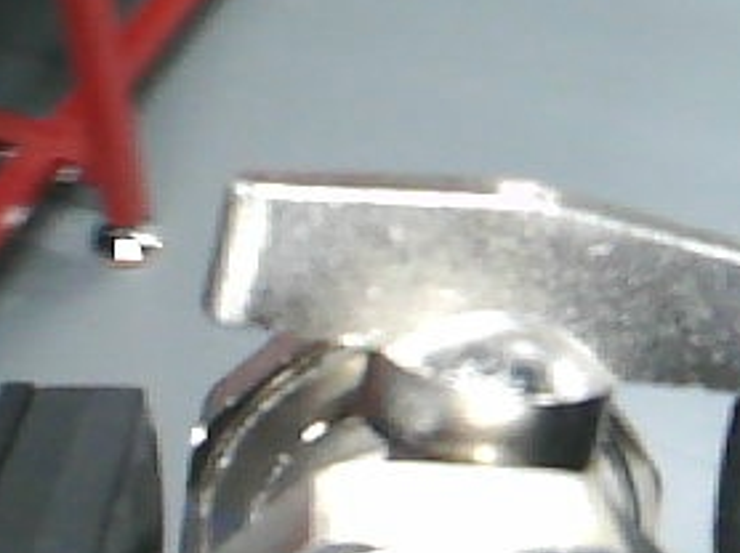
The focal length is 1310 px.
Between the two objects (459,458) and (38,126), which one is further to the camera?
(38,126)

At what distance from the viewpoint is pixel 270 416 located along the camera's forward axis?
20.6cm

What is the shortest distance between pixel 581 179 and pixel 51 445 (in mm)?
1546

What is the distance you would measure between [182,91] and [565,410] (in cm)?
169.7

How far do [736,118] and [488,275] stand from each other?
162.3cm

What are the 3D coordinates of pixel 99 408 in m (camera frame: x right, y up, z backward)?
(-0.024, -0.012, -0.122)

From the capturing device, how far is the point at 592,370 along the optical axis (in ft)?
0.422

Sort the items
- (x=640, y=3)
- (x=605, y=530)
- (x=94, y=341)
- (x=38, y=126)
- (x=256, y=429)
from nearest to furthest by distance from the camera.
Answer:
(x=605, y=530) < (x=256, y=429) < (x=94, y=341) < (x=38, y=126) < (x=640, y=3)

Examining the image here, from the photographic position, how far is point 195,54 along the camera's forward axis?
182.4cm

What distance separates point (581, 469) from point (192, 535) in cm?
11.7

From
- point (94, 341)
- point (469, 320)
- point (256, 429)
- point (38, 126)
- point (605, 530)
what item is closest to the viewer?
point (605, 530)

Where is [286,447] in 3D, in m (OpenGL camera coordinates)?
(-0.012, -0.025, -0.202)

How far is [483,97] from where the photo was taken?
1738mm

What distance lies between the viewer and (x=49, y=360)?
1.482m

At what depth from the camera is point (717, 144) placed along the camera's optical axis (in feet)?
5.446

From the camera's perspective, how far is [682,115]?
1.697m

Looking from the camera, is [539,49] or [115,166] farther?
[539,49]

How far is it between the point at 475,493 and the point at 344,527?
0.039ft

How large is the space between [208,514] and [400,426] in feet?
0.306

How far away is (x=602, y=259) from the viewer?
0.493 ft

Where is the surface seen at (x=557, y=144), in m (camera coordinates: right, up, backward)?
(0.240, 0.168, -1.670)

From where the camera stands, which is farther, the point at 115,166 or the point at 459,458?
the point at 115,166

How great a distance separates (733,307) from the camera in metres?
0.146
